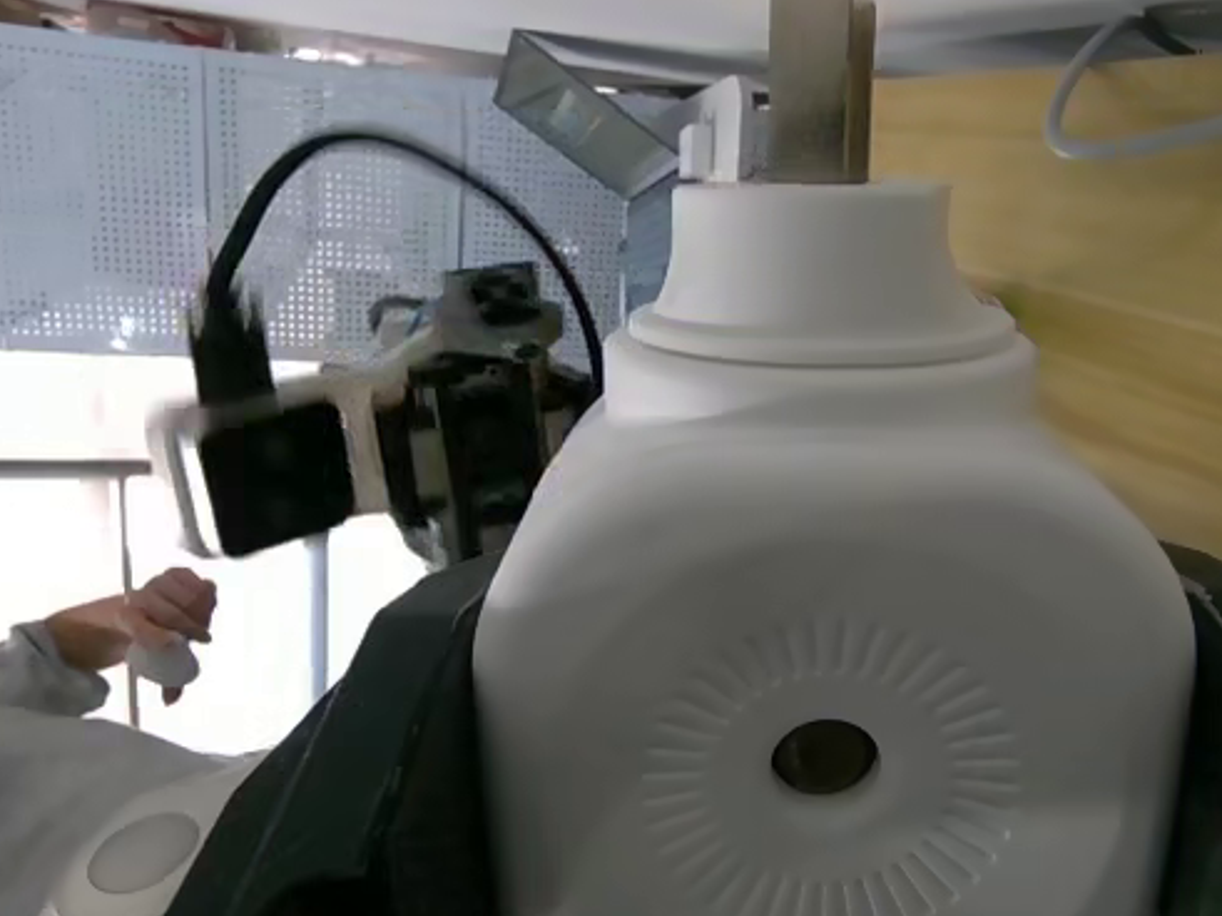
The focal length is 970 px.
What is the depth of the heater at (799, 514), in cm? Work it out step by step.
Physical size ≈ 4.4 cm
Opposite edges: (528, 514), (1126, 514)
Size in pixels = 1126 − 528 = 598 px
Distance from the camera = focal length × physical size ÷ size in pixels = 970 × 4.4 ÷ 598 = 7.1 cm
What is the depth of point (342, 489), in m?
0.251
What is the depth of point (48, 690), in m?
0.930
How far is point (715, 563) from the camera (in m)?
0.069
